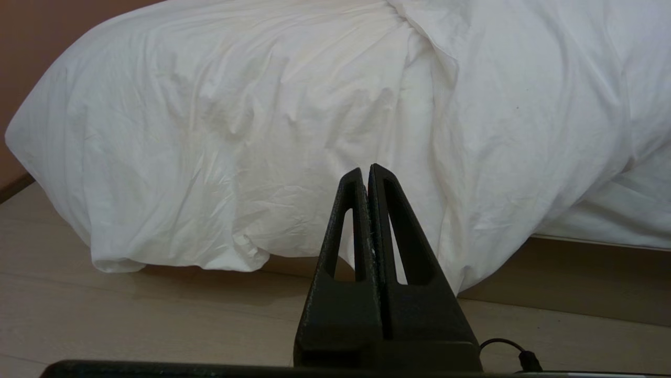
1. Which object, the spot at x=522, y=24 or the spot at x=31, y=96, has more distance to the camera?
the spot at x=31, y=96
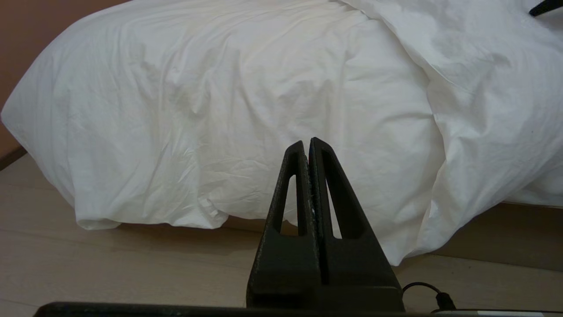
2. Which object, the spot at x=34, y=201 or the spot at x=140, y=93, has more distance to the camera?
the spot at x=34, y=201
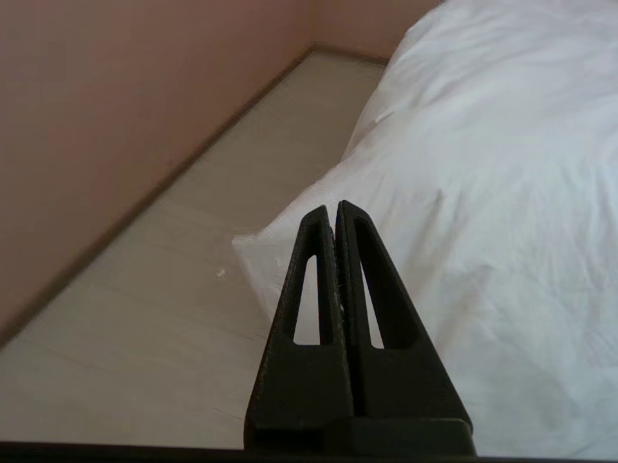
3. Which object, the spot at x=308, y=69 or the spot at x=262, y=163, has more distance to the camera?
the spot at x=308, y=69
